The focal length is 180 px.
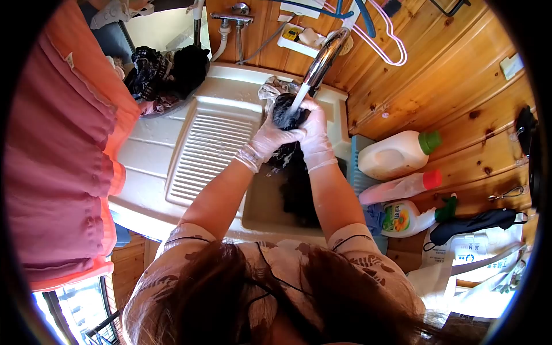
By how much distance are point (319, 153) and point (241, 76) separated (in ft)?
1.38

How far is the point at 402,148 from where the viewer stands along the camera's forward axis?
345mm

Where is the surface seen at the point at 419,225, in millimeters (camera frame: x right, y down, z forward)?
(396, 150, 332)

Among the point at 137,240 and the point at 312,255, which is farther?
the point at 137,240

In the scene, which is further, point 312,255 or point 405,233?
point 405,233

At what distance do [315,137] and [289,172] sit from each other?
0.33 meters

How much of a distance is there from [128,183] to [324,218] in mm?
591

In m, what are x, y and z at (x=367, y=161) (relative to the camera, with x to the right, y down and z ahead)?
(0.280, -0.022, 0.469)

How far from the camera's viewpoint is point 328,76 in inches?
23.33

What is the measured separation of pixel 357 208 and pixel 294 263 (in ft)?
0.53

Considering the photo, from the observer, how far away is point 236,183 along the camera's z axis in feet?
1.11

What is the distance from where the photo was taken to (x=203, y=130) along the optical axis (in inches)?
20.85

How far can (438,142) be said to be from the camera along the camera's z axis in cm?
28.6

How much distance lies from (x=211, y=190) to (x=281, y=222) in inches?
15.43

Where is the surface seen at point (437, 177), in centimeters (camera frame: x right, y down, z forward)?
(37.7, 1.9, 26.9)

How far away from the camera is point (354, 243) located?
26.1 centimetres

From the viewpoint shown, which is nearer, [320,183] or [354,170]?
[320,183]

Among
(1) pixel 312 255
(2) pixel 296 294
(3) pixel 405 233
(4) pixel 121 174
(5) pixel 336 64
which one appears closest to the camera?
(2) pixel 296 294

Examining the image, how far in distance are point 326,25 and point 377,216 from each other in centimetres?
59.4

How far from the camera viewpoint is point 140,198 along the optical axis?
432 millimetres

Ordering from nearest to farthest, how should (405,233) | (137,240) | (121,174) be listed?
1. (121,174)
2. (405,233)
3. (137,240)

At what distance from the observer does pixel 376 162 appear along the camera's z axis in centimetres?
44.3

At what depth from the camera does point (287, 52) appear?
491 millimetres
